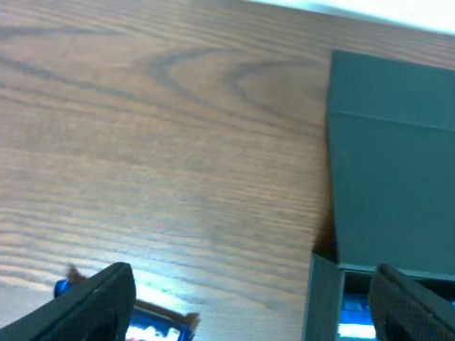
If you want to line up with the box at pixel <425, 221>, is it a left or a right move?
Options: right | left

right

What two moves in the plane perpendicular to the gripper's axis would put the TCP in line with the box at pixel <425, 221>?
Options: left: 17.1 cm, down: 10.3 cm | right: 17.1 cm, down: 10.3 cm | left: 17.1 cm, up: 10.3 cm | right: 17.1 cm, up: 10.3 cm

right: 17.1 cm, down: 10.3 cm

